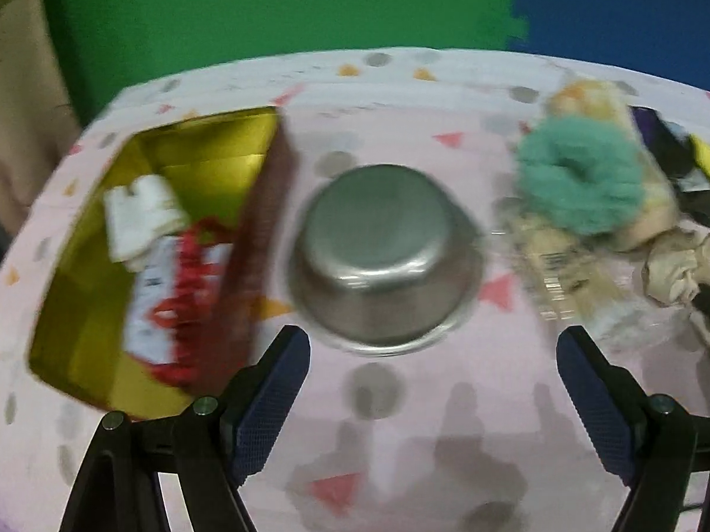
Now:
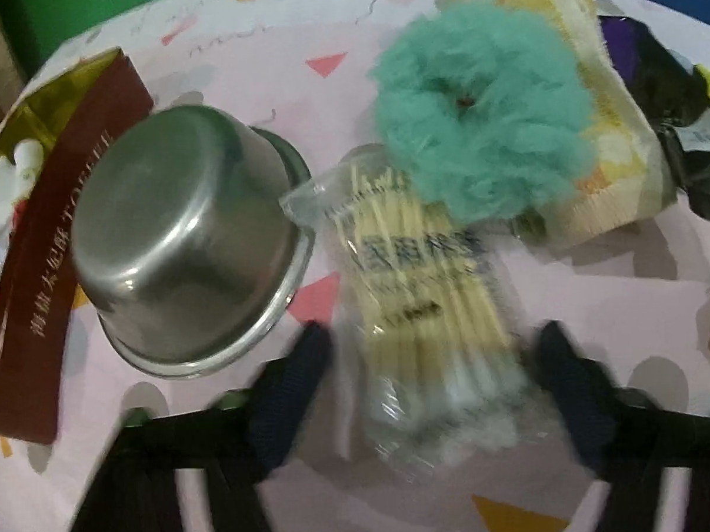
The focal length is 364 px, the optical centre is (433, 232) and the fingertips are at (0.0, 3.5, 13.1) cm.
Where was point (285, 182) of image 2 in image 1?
[464, 220]
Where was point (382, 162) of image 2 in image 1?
[526, 206]
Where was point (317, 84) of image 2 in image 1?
[451, 154]
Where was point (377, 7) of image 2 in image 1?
[468, 94]
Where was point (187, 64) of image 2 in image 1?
[322, 128]
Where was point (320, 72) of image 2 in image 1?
[449, 145]
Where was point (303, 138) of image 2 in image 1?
[457, 192]
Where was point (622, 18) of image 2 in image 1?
[642, 108]
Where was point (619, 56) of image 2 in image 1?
[644, 136]
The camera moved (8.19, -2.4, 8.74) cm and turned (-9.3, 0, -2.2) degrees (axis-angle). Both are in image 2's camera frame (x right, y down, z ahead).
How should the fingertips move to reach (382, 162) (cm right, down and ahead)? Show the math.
Same point in image 1: (526, 206)
Lens distortion: small
Corrected for the turn = (526, 206) rotated by (9.3, 0, 2.2) degrees = (530, 149)
Disparity in x = 530 - 382 = 148 px
Pixels from centre = 530 - 433 = 97 px
Depth = (focal length * move right - pixels from centre * move ahead) / disparity = (364 * 8.19 - 97 * 8.74) / 148 = (2981.16 - 847.78) / 148 = 2133.38 / 148 = 14.4 cm
Right of the camera = (x - centre x) * depth / focal length = (382 - 433) * 14.4 / 364 = -2.0 cm
Down from the camera = (y - centre y) * depth / focal length = (162 - 232) * 14.4 / 364 = -2.8 cm
From the fingertips = (right, down, depth) - fingertips = (-2.0, -2.8, 14.4) - (0.0, 3.5, 13.1) = (-2.0, -6.3, 1.3) cm
Is that point where the fingertips would close? no
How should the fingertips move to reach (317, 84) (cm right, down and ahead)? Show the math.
Same point in image 1: (451, 154)
Lens distortion: too large to triangulate
Estimated depth ≈ 18.2 cm
Right of the camera ≈ -6.4 cm
Down from the camera ≈ -8.2 cm
From the fingertips = (right, down, depth) - fingertips = (-6.4, -8.2, 18.2) - (0.0, 3.5, 13.1) = (-6.4, -11.7, 5.1) cm
Is that point where the fingertips would close? no
